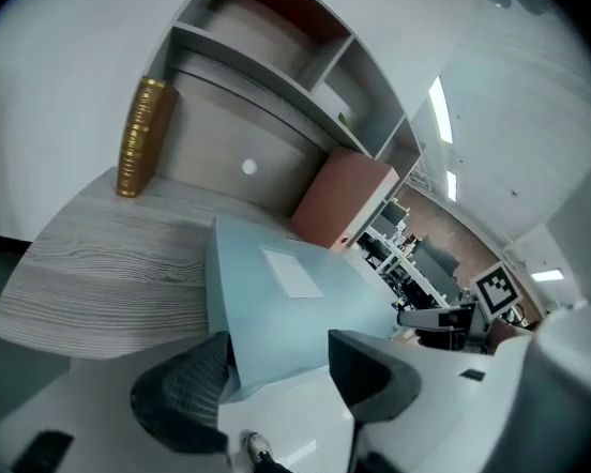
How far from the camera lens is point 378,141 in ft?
1.570

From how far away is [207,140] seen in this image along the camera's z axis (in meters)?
0.361

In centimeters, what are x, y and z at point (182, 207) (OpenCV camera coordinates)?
(-23.1, -6.6, 28.7)

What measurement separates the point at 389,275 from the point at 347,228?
208.3 centimetres

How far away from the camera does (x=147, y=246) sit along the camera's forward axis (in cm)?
16.8

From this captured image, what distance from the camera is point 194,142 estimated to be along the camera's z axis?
34.7cm

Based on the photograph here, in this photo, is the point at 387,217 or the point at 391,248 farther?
the point at 387,217

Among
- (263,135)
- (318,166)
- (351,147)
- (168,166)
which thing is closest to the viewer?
(168,166)

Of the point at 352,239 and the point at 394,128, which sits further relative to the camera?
the point at 352,239

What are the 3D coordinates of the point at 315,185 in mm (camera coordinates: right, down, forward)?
(70, -179, 560)

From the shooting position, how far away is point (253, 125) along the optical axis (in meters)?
0.395

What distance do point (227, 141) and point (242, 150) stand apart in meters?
0.049

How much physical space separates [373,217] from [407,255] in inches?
76.40

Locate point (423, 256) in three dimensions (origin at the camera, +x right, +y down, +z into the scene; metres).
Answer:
(1.784, 0.236, 1.946)

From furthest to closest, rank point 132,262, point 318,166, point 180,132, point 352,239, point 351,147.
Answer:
point 352,239
point 318,166
point 351,147
point 180,132
point 132,262

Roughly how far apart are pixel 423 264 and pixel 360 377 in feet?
8.425

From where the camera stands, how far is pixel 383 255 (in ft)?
8.977

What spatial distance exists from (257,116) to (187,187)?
0.887 ft

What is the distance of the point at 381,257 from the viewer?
9.085 feet

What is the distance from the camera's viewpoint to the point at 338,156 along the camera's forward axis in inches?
19.72

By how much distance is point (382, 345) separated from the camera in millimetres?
61

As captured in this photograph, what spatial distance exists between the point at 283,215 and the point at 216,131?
357 mm

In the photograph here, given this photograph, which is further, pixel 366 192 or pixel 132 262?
pixel 366 192
